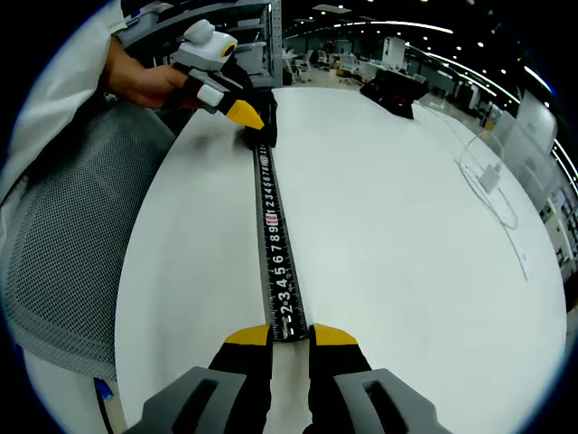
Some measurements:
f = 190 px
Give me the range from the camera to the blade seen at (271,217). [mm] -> About 173 mm
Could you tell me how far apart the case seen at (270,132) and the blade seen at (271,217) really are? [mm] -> About 139 mm
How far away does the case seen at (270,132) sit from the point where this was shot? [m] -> About 0.238 m
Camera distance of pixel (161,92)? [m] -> About 0.176 m
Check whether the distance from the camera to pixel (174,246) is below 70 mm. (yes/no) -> No
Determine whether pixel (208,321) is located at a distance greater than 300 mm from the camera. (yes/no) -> No
